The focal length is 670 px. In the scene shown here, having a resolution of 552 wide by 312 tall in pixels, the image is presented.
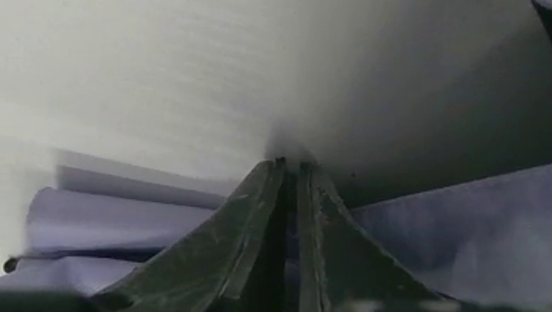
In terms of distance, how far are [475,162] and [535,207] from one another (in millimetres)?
47

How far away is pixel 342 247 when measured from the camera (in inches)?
3.75

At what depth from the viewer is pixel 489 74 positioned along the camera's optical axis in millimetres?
125

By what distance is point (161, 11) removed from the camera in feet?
0.426

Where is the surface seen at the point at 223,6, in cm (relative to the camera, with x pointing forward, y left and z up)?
(12.6, 1.0, 2.8)

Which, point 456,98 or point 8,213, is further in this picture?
point 8,213

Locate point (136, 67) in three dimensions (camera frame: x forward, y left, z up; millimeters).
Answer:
(141, 29, 19)

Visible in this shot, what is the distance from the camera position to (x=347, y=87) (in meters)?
0.134

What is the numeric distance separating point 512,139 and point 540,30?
2.7 centimetres

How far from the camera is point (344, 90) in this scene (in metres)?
0.135

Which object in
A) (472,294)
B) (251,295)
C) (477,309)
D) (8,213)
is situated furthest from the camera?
(8,213)

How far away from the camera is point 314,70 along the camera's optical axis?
13.3 centimetres

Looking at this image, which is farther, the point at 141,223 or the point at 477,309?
the point at 141,223

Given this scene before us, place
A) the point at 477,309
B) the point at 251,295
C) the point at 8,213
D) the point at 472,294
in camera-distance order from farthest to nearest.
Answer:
1. the point at 8,213
2. the point at 472,294
3. the point at 251,295
4. the point at 477,309

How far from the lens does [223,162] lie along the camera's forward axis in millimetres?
156

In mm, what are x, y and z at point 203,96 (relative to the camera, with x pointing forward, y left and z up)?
(143, 15, 13)

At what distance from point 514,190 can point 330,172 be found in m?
0.059

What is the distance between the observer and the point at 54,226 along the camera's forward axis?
0.169m

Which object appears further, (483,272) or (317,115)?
(317,115)

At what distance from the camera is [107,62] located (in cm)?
14.2

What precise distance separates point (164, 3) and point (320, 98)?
3.6 centimetres

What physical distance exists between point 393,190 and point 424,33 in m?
0.043

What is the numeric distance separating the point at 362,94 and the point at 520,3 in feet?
0.118
